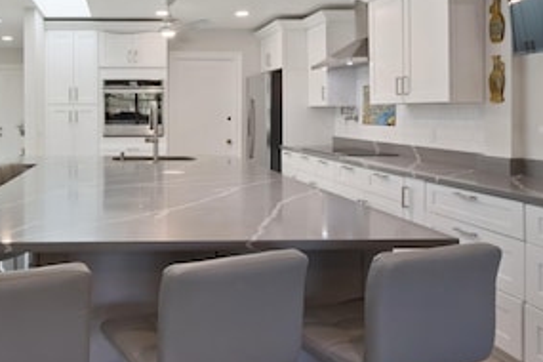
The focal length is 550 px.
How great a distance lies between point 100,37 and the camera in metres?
5.97

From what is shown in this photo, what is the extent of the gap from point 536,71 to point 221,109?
13.7 ft

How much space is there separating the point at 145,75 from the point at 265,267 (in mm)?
5181

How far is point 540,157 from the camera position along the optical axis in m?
3.56

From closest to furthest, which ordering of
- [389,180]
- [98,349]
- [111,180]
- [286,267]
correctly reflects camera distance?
[286,267]
[98,349]
[111,180]
[389,180]

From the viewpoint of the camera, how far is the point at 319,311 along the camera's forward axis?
1819 millimetres

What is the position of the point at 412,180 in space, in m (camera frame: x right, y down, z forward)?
(0.82, -0.03, 3.75)

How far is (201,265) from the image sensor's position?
1271mm

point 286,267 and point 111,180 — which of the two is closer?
point 286,267

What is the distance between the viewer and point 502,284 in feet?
9.82

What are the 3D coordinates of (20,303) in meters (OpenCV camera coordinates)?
(-0.54, 0.27, 1.12)

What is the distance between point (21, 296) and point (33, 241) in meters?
0.25

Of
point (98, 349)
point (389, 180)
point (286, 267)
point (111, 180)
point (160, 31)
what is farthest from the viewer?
point (160, 31)

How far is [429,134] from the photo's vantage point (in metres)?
4.61

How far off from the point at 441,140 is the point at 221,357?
3.47 metres

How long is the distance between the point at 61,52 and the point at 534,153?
4.63 meters

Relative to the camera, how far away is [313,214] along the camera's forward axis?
191 cm

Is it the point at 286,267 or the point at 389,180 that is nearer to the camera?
the point at 286,267

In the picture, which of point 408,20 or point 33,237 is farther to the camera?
point 408,20

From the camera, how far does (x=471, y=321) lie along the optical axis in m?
1.59

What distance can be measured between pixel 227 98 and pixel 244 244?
227 inches

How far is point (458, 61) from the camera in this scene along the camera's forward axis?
3.73 m

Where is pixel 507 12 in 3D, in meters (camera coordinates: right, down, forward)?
(1.32, -1.00, 3.55)
